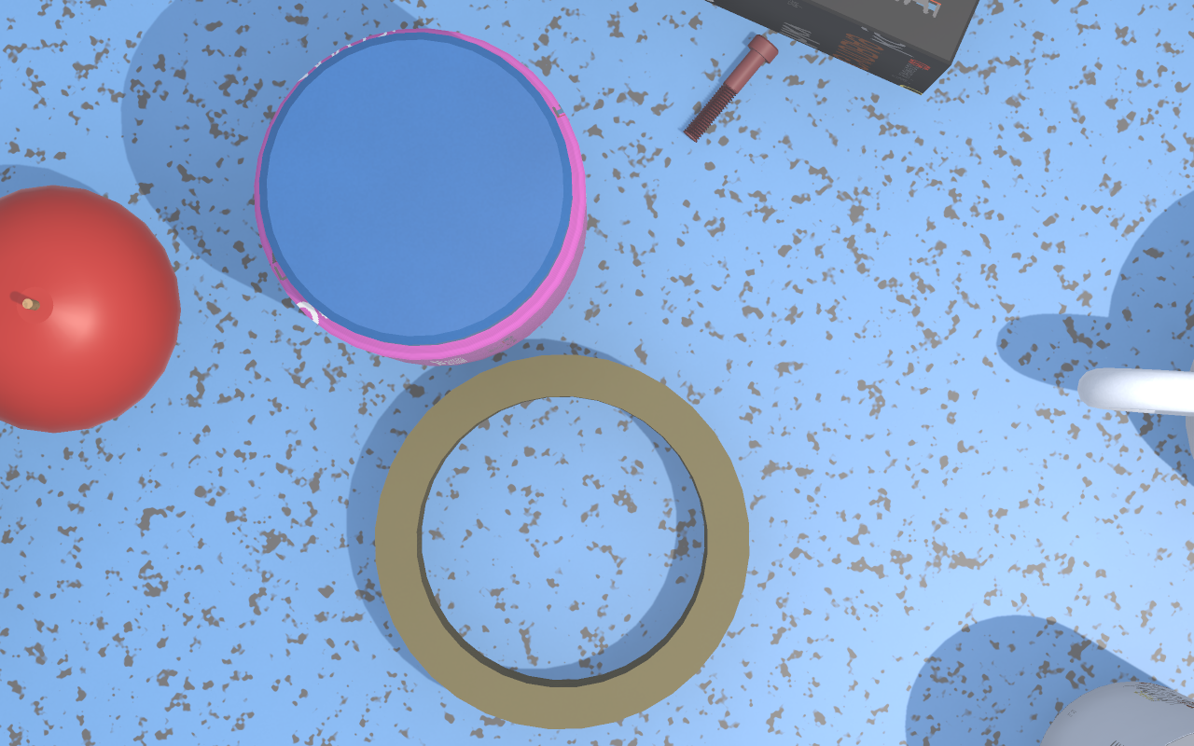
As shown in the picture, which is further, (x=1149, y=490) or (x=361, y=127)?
(x=1149, y=490)

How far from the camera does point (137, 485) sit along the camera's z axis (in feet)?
2.745

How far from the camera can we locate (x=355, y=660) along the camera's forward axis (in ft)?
2.742

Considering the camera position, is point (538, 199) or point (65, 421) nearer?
point (538, 199)

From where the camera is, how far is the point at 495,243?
72.5 centimetres

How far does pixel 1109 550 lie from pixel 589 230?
0.538ft

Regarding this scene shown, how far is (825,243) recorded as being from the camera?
83.7 centimetres

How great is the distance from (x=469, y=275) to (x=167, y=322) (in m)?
0.110

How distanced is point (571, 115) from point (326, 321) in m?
0.125

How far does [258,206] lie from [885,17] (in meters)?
0.160

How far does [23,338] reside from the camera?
0.779 m

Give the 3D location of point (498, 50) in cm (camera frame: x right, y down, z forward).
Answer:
(-2.3, -7.7, 74.5)

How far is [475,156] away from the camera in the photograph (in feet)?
2.378

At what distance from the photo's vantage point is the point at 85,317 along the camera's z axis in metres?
0.780

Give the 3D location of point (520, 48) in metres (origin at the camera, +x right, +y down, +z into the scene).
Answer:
(-0.021, -0.087, 0.838)

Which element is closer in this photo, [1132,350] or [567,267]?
[567,267]

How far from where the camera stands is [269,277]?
83.7cm
